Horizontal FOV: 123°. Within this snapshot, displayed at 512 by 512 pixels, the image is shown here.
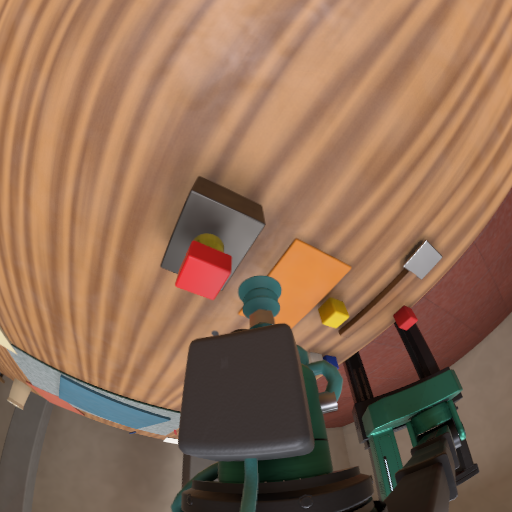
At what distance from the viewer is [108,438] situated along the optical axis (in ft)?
7.15

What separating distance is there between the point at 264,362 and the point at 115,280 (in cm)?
29.7

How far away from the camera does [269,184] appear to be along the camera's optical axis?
0.22 metres

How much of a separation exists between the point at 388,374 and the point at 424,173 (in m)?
3.08

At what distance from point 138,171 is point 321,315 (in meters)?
0.29

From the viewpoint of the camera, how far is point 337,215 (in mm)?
243

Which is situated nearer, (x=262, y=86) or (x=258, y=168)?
(x=262, y=86)

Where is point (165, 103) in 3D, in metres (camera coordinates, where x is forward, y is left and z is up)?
(0.167, 0.079, 0.133)

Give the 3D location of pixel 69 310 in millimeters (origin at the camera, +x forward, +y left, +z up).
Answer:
(320, 327, -96)

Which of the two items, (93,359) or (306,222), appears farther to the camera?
(93,359)

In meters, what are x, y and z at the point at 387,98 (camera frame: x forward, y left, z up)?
(0.167, -0.125, 0.150)

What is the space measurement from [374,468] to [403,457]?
417.0 centimetres

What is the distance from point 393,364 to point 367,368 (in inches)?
15.24

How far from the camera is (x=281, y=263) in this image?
0.27m

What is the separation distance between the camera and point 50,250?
246 mm

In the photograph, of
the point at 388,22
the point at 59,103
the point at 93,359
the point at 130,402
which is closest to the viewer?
the point at 388,22

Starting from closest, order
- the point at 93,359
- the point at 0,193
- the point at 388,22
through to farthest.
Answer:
the point at 388,22, the point at 0,193, the point at 93,359

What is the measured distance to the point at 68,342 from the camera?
38.4 cm

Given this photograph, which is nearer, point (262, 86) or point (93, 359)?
point (262, 86)

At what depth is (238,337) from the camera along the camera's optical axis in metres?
0.06

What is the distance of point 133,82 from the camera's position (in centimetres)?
15.0

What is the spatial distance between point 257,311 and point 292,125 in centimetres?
16.3

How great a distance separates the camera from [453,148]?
19.1cm
